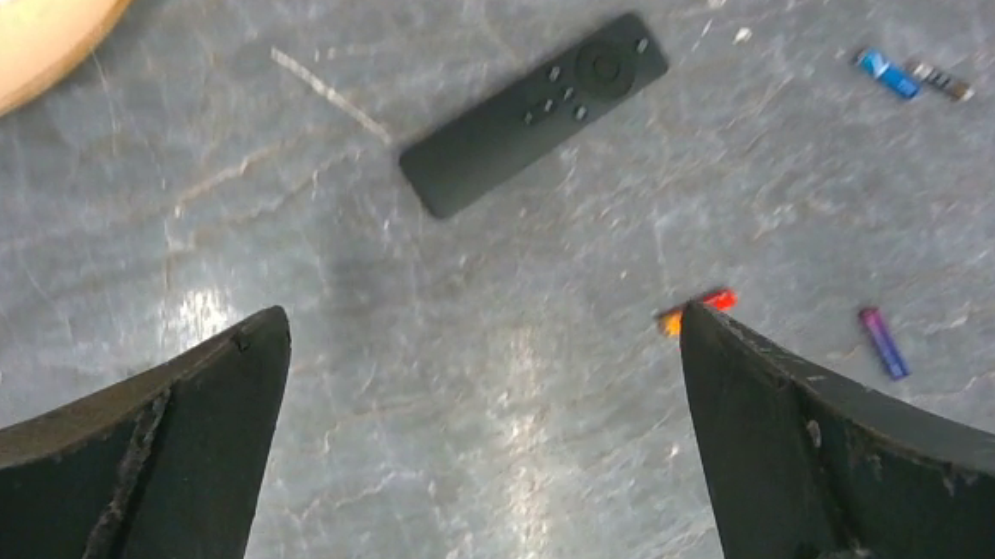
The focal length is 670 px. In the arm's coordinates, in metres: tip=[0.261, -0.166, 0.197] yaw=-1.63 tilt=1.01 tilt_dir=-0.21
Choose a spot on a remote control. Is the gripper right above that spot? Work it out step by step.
Remote control: pixel (530, 117)
Going straight down, the gripper lands at: (399, 325)
Gap right in the image ≈ 0.062 m
Gap up in the image ≈ 0.103 m
Image right, in the arm's axes = (cos(yaw), sin(yaw)) = (cos(-1.63), sin(-1.63)) = (-0.059, -0.998)
Image up, in the arm's axes = (-sin(yaw), cos(yaw)) = (0.998, -0.059)
Move = gap right × image right + gap up × image up = 0.062 × (-0.059, -0.998) + 0.103 × (0.998, -0.059) = (0.099, -0.068) m
Goal = tip + move = (0.261, -0.166) + (0.099, -0.068) = (0.360, -0.234) m
Distance to move = √(0.099² + (-0.068)²) = 0.120 m
Lined up (within 0.02 m)? 0.120 ≥ 0.02, so no
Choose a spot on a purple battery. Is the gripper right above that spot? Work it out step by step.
Purple battery: pixel (870, 316)
Going straight down, the gripper lands at: (399, 325)
Gap right in the image ≈ 0.264 m
Gap up in the image ≈ 0.004 m
Image right, in the arm's axes = (cos(yaw), sin(yaw)) = (cos(-1.63), sin(-1.63)) = (-0.059, -0.998)
Image up, in the arm's axes = (-sin(yaw), cos(yaw)) = (0.998, -0.059)
Move = gap right × image right + gap up × image up = 0.264 × (-0.059, -0.998) + 0.004 × (0.998, -0.059) = (-0.012, -0.264) m
Goal = tip + move = (0.261, -0.166) + (-0.012, -0.264) = (0.249, -0.430) m
Distance to move = √((-0.012)² + (-0.264)²) = 0.264 m
Lined up (within 0.02 m)? 0.264 ≥ 0.02, so no
